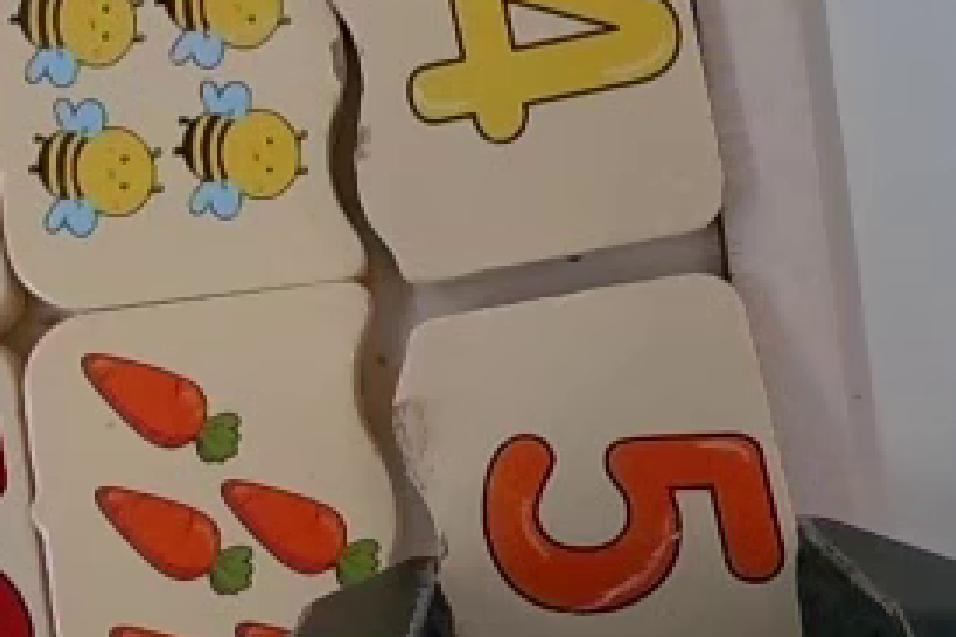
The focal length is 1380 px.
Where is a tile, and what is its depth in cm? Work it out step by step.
Position in the image: (590, 453)
Edges: (448, 552), (785, 490)
Size in the image = sqrt((785 - 448)^2 + (552 - 490)^2) = 343 px
Actual size: about 2.5 cm
Depth = focal length * actual size / size in the image = 1380 * 2.5 / 343 = 10.1 cm
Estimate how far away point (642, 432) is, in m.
0.10
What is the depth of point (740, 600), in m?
0.10
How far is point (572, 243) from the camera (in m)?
0.11
